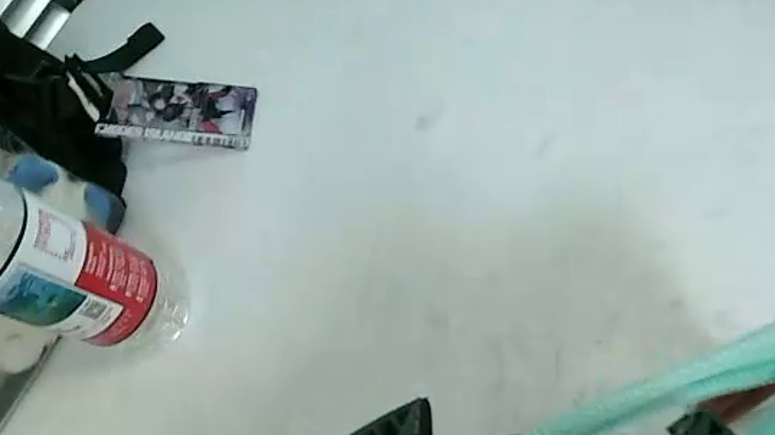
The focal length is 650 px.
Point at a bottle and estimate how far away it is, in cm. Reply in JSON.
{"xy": [71, 278], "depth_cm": 34.5}
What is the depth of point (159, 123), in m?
0.467
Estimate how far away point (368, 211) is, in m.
0.424
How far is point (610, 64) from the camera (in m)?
0.407
